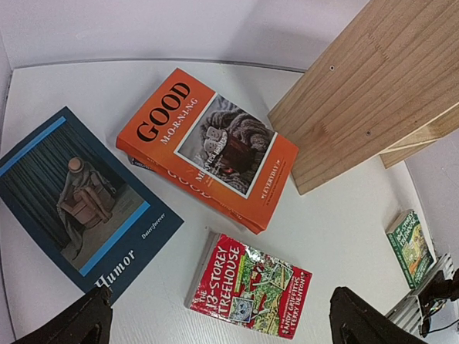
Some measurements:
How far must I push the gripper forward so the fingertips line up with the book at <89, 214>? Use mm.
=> 209
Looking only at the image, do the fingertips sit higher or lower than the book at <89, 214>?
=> lower
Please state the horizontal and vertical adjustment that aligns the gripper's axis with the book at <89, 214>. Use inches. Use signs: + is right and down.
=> [-7, 4]
